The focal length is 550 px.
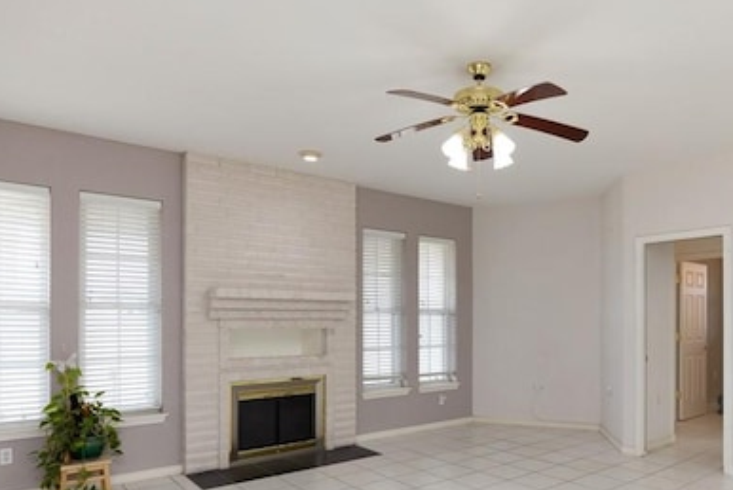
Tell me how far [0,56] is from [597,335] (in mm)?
5721

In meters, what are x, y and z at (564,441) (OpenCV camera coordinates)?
(2.17, 2.15, 5.59)

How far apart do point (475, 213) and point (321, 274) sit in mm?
2443

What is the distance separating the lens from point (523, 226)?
6.82 metres

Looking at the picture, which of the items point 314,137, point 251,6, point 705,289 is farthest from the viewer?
point 705,289

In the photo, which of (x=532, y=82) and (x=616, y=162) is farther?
(x=616, y=162)

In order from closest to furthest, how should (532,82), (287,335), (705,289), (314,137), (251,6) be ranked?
(251,6), (532,82), (314,137), (287,335), (705,289)

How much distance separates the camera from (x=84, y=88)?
12.8ft

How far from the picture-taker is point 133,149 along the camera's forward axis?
16.6 ft

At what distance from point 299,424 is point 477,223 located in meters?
3.42

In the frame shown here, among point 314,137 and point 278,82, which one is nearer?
point 278,82

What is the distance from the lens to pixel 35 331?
453 centimetres

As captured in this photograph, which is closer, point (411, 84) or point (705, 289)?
point (411, 84)

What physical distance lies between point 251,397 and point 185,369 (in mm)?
681

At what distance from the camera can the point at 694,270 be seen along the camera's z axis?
694 cm

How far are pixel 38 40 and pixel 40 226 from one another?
1.84 metres

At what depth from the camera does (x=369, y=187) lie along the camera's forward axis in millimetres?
6256

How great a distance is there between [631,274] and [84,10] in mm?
4699

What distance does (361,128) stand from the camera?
4368mm

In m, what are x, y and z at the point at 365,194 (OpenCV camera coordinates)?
(0.03, -0.53, 6.28)

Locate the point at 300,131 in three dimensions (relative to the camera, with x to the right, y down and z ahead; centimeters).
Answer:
(-48, -85, 454)

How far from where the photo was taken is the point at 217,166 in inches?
210

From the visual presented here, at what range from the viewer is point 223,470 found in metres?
4.96
